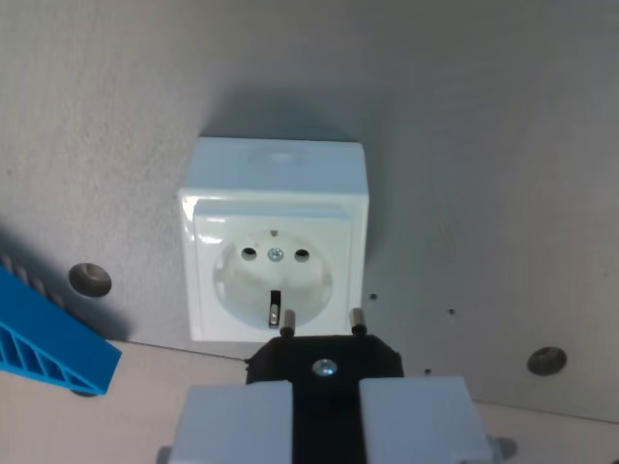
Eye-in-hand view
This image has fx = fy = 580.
<question>Can you tell how far the counter near [484, 145] is from the camera?</question>
<answer>223mm</answer>
<question>Report the point-to-point distance between the counter near [484, 145] and the white socket near [274, 249].</question>
<answer>89mm</answer>
<question>Measure the surface at [165, 198] to the surface at [122, 43], straight line.</question>
<answer>60mm</answer>
<question>In this picture, how far from the camera is the surface at [538, 137]?</question>
<answer>222mm</answer>
<question>How far does the camera sit from the surface at [59, 293]?</question>
<answer>256mm</answer>
<question>Judging from the image, how far is the surface at [59, 293] from the surface at [538, 137]?</question>
<answer>208mm</answer>
